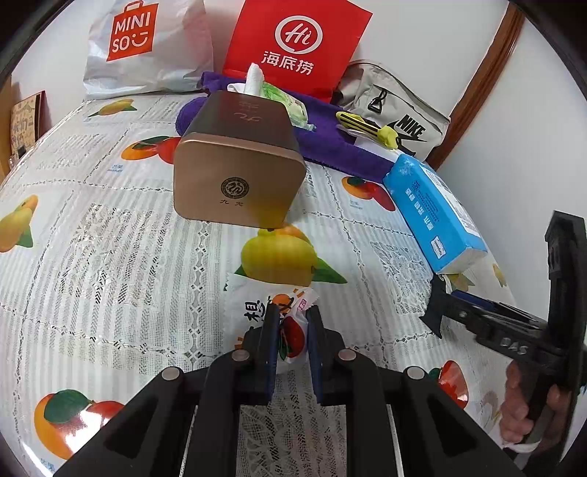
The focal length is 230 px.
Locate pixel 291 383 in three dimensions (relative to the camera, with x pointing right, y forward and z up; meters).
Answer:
(0.001, 0.109, -0.070)

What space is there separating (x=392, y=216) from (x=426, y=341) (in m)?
0.155

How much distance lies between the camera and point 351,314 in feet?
0.489

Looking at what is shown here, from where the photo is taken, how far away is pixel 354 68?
356 mm

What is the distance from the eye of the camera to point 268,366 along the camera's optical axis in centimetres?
7.1

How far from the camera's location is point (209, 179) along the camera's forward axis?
0.125 meters

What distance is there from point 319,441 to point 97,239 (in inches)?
7.24

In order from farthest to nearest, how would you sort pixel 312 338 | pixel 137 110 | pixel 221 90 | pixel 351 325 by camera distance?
pixel 137 110
pixel 221 90
pixel 351 325
pixel 312 338

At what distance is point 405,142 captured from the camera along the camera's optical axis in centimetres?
44.8

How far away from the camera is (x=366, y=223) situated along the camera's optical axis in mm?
222

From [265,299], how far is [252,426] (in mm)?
74

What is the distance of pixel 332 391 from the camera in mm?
62

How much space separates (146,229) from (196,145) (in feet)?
0.218

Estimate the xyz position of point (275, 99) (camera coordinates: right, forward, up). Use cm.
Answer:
(-1.9, 23.8, 19.9)

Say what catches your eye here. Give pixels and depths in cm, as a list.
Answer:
- fruit-patterned tablecloth (110, 257): 10.8 cm
- bronze metal tissue box (239, 165): 12.1 cm

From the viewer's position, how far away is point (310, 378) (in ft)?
0.373

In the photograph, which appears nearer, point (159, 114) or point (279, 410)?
point (279, 410)

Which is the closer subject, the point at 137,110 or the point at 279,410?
the point at 279,410
